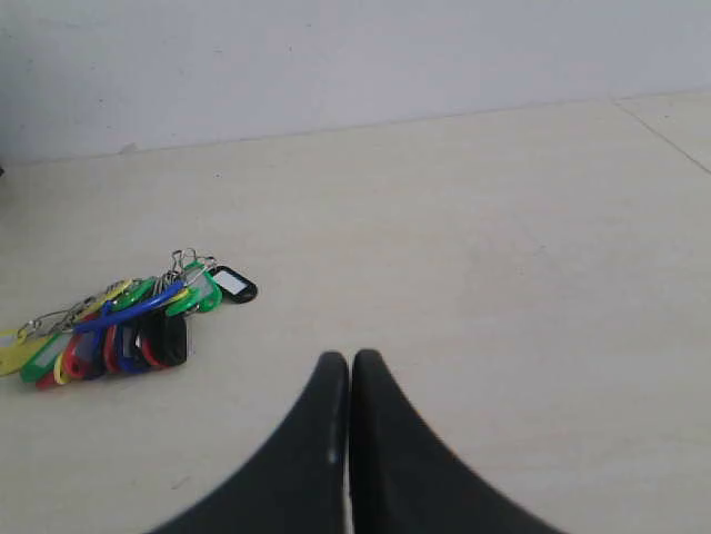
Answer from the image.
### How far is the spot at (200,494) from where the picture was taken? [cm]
29.3

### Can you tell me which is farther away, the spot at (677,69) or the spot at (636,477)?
spot at (677,69)

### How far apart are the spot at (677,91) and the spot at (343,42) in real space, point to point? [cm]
41.0

